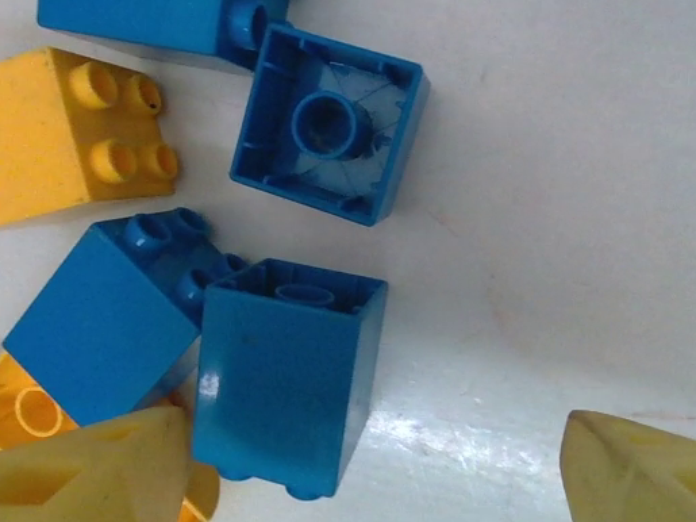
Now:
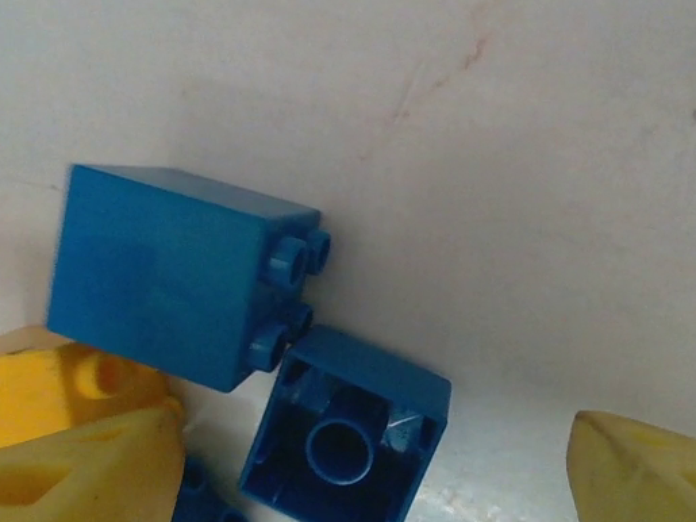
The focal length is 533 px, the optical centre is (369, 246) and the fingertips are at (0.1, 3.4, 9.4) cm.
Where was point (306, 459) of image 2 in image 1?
[292, 136]
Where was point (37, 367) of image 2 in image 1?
[33, 64]
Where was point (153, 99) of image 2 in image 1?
out of view
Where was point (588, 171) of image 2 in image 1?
out of view
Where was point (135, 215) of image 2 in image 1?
out of view
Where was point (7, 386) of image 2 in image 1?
[7, 89]
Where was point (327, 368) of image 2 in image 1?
[308, 37]
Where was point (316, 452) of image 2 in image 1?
[302, 129]
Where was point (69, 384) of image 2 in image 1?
[65, 83]
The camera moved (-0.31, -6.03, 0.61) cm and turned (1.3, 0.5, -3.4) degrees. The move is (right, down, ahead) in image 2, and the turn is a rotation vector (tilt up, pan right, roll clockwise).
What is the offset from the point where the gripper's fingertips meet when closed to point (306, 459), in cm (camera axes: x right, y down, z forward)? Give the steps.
Same point in image 1: (292, 136)
Lens distortion: small
Without the rotation = (292, 136) rotated by (-1.3, -0.5, 3.4) degrees = (294, 144)
Disparity in y = 144 - 459 = -315 px
Pixels from centre = 144 - 246 = -102 px
Depth = (focal length * move down - pixels from centre * move ahead) / disparity = (533 * (-6.03) - (-102) * 0.61) / (-315) = (-3213.99 - (-62.22)) / (-315) = -3151.77 / (-315) = 10.0 cm
Right of the camera = (x - centre x) * depth / focal length = (306 - 369) * 10.0 / 533 = -1.2 cm
Down from the camera = (y - centre y) * depth / focal length = (459 - 246) * 10.0 / 533 = 4.0 cm
Offset = (right, down, depth) - fingertips = (-1.2, 4.0, 10.0) - (0.1, 3.4, 9.4) = (-1.3, 0.6, 0.6) cm
Between the fingers? yes
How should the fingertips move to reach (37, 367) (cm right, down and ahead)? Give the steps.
Same point in image 1: (33, 64)
Lens distortion: small
Without the rotation = (33, 64) rotated by (-1.3, -0.5, 3.4) degrees = (40, 57)
Disparity in y = 57 - 367 = -310 px
Pixels from centre = 57 - 246 = -189 px
Depth = (focal length * move down - pixels from centre * move ahead) / disparity = (533 * (-6.03) - (-189) * 0.61) / (-310) = (-3213.99 - (-115.29)) / (-310) = -3098.7 / (-310) = 10.0 cm
Right of the camera = (x - centre x) * depth / focal length = (37 - 369) * 10.0 / 533 = -6.2 cm
Down from the camera = (y - centre y) * depth / focal length = (367 - 246) * 10.0 / 533 = 2.3 cm
Offset = (right, down, depth) - fingertips = (-6.2, 2.3, 10.0) - (0.1, 3.4, 9.4) = (-6.3, -1.1, 0.6) cm
Between the fingers? no
